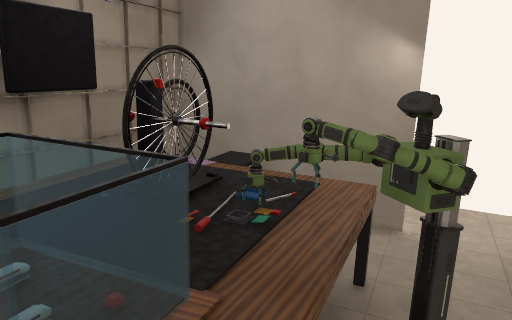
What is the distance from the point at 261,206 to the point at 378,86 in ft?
6.719

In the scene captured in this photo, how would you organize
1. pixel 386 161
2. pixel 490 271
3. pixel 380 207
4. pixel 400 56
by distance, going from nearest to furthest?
pixel 386 161 → pixel 490 271 → pixel 400 56 → pixel 380 207

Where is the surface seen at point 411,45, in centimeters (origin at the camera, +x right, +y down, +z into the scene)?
(135.8, -100.0, 346.4)

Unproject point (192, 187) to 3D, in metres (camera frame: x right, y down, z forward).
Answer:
(-0.376, 0.163, 2.347)

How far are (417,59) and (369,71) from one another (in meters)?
0.415

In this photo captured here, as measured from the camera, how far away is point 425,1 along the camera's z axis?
335.4 centimetres

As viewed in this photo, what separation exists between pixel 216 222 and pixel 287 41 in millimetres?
2511

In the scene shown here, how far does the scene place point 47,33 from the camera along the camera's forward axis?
2.562 metres

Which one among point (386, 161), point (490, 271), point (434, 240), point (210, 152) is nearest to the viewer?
point (386, 161)

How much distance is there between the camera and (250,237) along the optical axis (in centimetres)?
178.5

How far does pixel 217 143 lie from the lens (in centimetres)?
447.3

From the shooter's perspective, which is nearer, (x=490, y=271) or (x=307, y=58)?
(x=490, y=271)

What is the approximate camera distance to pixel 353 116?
149.24 inches

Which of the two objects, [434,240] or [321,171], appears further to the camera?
[321,171]

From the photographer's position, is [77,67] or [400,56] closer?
[77,67]

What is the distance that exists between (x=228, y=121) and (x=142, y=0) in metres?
1.468

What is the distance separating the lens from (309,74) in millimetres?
3886

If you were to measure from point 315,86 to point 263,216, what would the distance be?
224.2 cm

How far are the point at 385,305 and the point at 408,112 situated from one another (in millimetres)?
1590

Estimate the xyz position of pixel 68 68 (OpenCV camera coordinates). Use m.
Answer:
(-1.295, -0.632, 2.739)

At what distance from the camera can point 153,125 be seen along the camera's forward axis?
240.0cm

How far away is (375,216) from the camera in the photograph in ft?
12.775

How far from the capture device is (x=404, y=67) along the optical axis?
11.556 ft
